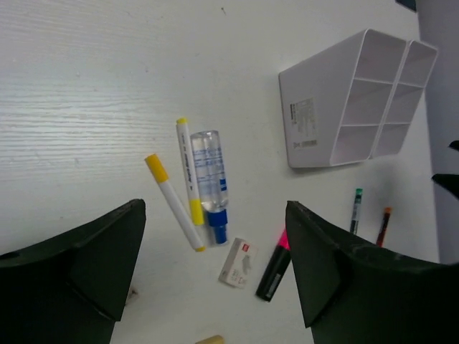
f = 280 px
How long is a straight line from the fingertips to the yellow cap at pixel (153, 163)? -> 16.8 centimeters
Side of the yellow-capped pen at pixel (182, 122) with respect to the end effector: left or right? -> Left
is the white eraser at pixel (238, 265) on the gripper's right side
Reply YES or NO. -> YES
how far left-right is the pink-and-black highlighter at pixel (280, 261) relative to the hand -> 8.0 centimeters right
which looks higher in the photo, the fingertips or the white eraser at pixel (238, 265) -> The fingertips
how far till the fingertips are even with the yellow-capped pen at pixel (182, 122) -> 16.5 centimeters
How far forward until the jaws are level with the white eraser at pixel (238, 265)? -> 4.9 centimeters
